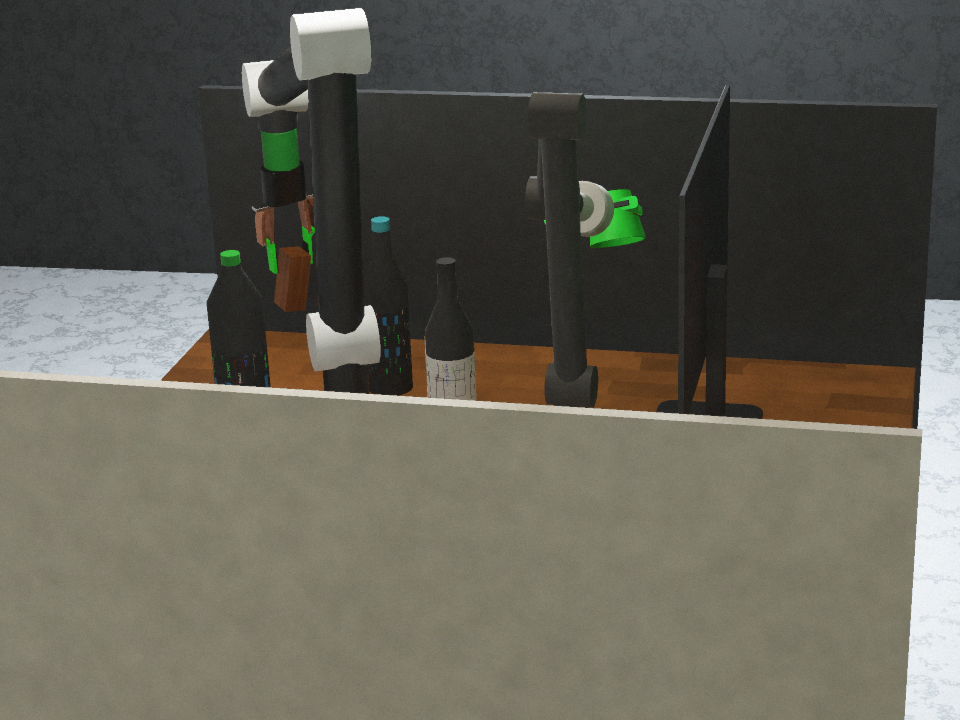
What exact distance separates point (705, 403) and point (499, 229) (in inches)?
21.19

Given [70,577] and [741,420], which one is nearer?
[741,420]

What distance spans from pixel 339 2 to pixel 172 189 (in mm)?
894

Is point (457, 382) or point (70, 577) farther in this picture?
point (457, 382)

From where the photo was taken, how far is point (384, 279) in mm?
3065

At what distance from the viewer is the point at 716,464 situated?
7.427 feet

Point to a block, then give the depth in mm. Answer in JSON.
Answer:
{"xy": [292, 279], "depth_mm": 3332}

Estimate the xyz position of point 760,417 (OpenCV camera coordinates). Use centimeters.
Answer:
(44.8, 9.2, 298.7)

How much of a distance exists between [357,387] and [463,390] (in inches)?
6.53

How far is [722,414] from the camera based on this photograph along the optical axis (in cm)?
291.7

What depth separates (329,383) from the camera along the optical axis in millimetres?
2888

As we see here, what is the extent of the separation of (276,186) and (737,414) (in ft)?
2.926

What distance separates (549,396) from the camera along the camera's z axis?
276.6 centimetres

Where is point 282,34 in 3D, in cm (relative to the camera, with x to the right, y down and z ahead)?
(-63.3, -104.4, 599.4)

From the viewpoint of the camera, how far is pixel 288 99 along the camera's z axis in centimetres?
305.4

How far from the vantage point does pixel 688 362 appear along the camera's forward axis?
8.719 ft

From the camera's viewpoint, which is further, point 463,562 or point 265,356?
point 265,356

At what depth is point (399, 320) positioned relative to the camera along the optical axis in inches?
121.74
